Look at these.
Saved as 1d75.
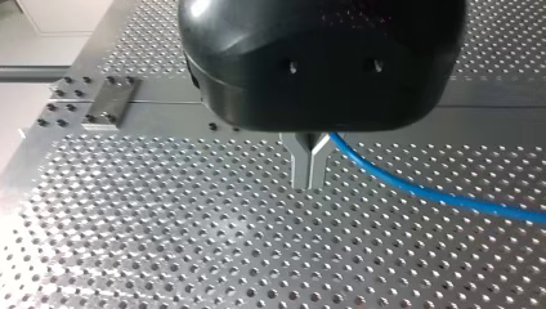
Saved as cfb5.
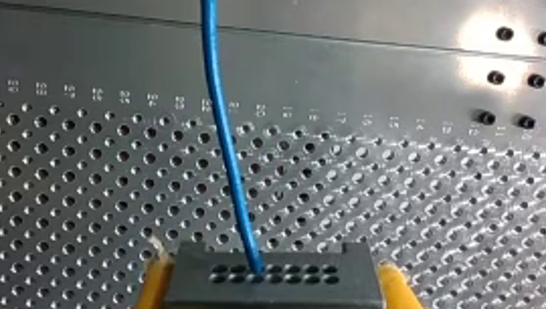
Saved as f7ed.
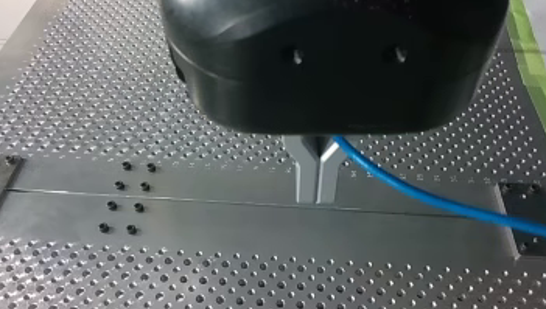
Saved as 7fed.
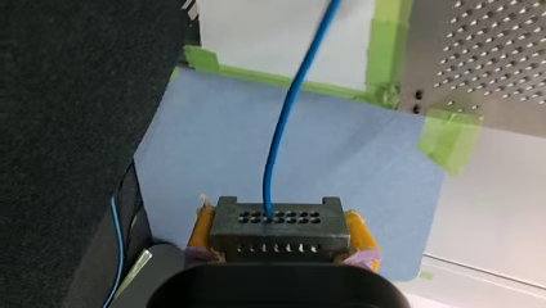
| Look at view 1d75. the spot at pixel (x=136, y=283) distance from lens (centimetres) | 38.3 |
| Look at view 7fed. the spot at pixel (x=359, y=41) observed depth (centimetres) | 48.8 |
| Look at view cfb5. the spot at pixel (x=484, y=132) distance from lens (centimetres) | 45.8 |
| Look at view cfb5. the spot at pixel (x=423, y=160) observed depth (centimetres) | 46.3 |
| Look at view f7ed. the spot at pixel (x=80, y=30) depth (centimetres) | 77.4 |
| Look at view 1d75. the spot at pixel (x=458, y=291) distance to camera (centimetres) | 35.6 |
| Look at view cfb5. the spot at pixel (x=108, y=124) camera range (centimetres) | 45.1 |
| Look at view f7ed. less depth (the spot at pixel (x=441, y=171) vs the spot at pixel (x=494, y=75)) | spot at pixel (x=441, y=171) |
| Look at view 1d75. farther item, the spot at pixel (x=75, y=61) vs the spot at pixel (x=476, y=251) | spot at pixel (x=75, y=61) |
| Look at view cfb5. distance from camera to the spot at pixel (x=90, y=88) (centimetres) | 44.4 |
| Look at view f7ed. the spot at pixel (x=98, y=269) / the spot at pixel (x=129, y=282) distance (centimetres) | 3.8 |
